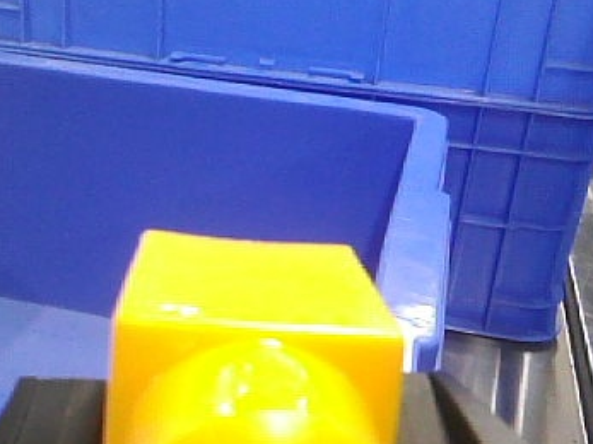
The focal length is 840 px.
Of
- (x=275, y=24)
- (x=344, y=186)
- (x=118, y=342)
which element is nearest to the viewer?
(x=118, y=342)

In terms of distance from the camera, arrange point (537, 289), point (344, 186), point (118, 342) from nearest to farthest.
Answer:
point (118, 342) < point (344, 186) < point (537, 289)

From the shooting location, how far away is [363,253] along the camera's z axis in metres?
0.499

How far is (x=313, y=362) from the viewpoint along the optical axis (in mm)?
88

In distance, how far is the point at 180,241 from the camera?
119mm

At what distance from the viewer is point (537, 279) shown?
569 mm

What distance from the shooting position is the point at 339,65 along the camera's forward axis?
531 mm

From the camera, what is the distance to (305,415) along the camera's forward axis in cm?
7.9

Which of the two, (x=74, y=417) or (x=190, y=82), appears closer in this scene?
(x=74, y=417)

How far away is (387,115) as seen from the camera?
1.542 feet

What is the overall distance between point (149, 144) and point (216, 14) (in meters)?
0.097

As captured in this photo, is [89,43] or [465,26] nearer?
[465,26]

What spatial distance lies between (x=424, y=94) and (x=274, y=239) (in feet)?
0.419

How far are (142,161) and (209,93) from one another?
2.41 inches

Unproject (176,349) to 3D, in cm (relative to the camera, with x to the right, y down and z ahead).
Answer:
(-1.2, 1.3, 8.7)

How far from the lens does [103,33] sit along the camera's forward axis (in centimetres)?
54.6

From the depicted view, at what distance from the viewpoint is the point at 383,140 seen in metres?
0.475

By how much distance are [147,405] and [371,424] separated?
23mm

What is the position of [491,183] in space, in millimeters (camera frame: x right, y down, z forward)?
(122, -24, 546)

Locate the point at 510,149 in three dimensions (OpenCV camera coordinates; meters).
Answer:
(0.131, -0.045, 0.534)

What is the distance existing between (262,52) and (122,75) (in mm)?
95

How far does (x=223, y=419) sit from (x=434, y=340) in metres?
0.189
